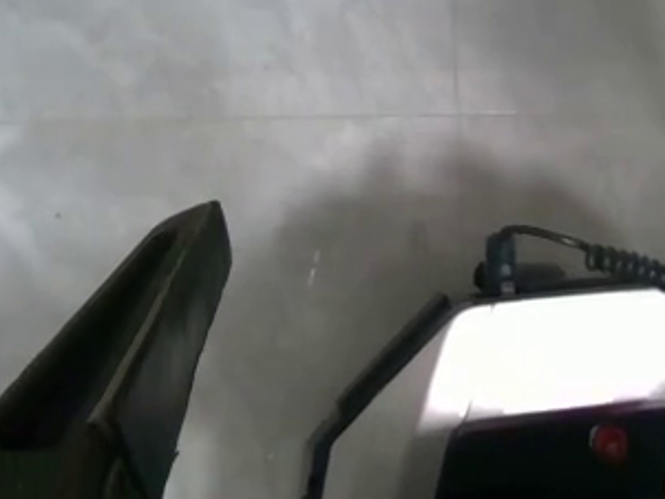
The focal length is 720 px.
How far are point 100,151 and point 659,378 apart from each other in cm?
54.9

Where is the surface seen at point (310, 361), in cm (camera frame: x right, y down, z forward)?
(-2.1, 11.6, 76.6)

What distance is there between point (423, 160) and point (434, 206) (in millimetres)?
50

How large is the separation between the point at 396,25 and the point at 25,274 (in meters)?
0.44

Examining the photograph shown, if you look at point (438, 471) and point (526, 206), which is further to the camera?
point (526, 206)

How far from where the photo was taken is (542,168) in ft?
2.49

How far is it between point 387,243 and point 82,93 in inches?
12.81

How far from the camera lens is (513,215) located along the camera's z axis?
0.76m

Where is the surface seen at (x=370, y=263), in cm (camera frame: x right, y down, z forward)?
(4.1, 1.5, 75.9)

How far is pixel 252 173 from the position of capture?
0.74 metres

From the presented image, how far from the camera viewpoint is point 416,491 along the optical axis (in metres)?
0.50

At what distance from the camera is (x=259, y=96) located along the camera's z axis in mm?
740

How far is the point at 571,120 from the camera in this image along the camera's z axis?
2.495ft

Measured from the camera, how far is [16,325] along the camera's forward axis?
739mm

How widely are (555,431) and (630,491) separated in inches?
3.34

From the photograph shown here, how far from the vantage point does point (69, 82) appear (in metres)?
0.73

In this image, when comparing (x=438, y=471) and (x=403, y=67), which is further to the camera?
(x=403, y=67)

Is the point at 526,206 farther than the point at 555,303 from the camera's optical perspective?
Yes

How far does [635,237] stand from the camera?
77.4 centimetres

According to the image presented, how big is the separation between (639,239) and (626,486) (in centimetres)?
34.0

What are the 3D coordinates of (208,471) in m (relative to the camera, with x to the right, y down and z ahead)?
(-0.125, 0.230, 0.773)
